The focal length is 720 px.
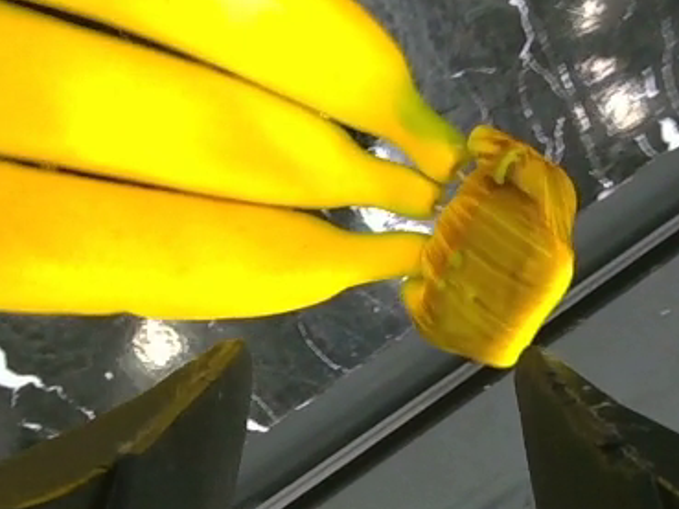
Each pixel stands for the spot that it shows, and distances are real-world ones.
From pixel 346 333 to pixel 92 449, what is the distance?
173mm

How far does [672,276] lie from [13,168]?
0.24m

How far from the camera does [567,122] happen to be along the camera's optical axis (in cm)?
25.4

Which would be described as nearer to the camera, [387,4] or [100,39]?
[100,39]

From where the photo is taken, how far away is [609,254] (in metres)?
0.28

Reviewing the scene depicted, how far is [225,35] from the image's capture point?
0.593ft

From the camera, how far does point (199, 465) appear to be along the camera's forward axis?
10.8 centimetres

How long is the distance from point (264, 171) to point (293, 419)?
110 millimetres

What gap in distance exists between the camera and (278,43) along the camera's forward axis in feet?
0.60

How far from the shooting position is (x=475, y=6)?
234 mm

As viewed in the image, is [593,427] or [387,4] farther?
[387,4]

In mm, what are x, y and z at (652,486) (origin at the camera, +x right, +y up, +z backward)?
(34, -25, -74)

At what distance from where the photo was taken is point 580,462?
9.7cm

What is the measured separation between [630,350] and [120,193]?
212 mm

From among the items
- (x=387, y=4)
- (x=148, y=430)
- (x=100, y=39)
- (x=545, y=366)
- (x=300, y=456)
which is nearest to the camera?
(x=148, y=430)

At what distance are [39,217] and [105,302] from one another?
28mm

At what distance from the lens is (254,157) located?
0.629 feet

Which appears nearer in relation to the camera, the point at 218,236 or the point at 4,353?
the point at 218,236

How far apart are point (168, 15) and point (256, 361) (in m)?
0.12

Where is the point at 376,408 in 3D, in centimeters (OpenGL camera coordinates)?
(1.4, -5.9, -27.4)

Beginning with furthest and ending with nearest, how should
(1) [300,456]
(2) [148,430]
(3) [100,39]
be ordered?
(1) [300,456] → (3) [100,39] → (2) [148,430]

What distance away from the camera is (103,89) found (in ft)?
0.57

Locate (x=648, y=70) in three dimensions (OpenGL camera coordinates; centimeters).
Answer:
(11.3, 6.7, -25.6)
